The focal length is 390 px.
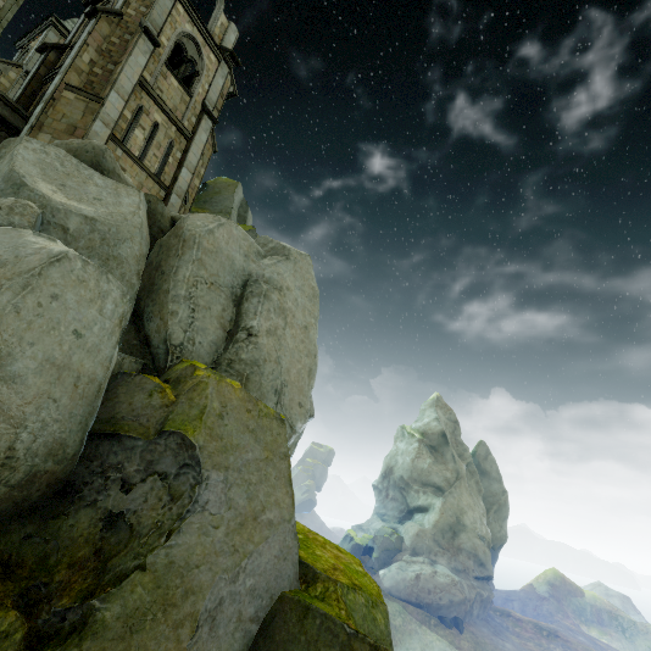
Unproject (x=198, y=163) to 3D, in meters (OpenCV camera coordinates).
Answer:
(-6.70, -8.34, 20.63)

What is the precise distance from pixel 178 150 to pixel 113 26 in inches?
216

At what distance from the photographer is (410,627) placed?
3751cm

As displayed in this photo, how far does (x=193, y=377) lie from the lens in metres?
10.7

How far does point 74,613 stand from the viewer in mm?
6244

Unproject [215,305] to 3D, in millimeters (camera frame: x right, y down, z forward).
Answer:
(-4131, -709, 14372)

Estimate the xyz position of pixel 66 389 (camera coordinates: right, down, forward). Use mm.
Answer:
(-5502, 1367, 7954)

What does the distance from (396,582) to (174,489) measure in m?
42.6

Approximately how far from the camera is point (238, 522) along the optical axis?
855 cm

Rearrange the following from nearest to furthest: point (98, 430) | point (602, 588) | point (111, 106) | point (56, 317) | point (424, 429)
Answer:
point (56, 317) < point (98, 430) < point (111, 106) < point (424, 429) < point (602, 588)

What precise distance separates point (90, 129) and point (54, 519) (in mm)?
14603

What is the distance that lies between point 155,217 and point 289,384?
8.36 meters

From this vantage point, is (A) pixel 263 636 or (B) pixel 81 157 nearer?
(A) pixel 263 636

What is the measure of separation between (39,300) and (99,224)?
4834mm

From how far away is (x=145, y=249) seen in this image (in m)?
13.0

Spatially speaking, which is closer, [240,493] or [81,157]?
[240,493]

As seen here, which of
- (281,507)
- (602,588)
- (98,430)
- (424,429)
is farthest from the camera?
(602,588)

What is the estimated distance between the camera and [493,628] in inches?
1644

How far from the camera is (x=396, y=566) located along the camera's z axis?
43.1 metres

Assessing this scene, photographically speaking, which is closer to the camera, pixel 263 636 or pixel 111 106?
pixel 263 636

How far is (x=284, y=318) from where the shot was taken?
54.7 feet

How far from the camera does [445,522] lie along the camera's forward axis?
48.3m

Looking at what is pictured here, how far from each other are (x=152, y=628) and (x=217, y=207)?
2151cm
